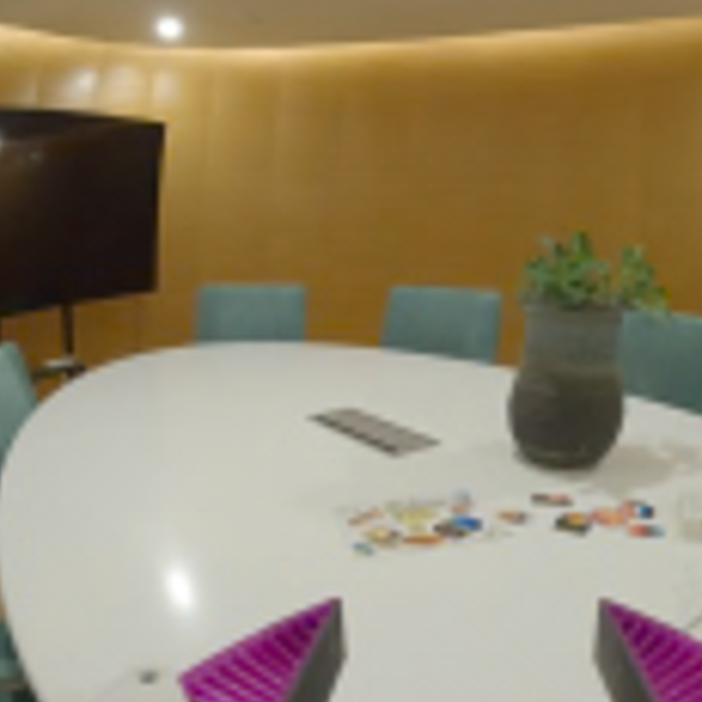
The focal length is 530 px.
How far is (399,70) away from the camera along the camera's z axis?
332.0 cm

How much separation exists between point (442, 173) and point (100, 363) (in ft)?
8.76

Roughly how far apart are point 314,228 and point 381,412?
2676 millimetres

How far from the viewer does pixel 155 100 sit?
317.7 centimetres

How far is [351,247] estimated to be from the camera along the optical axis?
365.3 cm

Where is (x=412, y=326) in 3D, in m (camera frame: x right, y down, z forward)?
(0.243, -0.100, 2.159)

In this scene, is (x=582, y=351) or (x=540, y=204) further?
(x=540, y=204)

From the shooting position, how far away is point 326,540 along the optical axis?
64.0 cm

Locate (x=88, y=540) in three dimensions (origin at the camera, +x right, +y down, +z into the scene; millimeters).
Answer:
(-372, 237, 628)

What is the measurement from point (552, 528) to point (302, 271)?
10.637ft

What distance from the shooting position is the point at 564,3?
2.21 meters

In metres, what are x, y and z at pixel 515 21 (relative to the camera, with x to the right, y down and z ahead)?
(0.810, -1.937, 2.550)

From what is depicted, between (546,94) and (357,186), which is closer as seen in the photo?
(546,94)

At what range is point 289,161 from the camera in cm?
355.8

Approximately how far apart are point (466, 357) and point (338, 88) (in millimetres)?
2395

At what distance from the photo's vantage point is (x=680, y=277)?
249.7 centimetres

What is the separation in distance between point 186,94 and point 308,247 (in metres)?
1.45

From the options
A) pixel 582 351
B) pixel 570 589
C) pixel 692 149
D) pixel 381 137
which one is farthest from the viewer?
pixel 381 137

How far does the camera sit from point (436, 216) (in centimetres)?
351.2

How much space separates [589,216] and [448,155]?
103.9 cm

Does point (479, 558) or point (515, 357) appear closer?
point (479, 558)

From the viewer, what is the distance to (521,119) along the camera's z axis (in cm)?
312.9

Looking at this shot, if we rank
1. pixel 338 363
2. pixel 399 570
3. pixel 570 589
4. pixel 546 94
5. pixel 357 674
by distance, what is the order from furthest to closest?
pixel 546 94 > pixel 338 363 > pixel 399 570 > pixel 570 589 > pixel 357 674
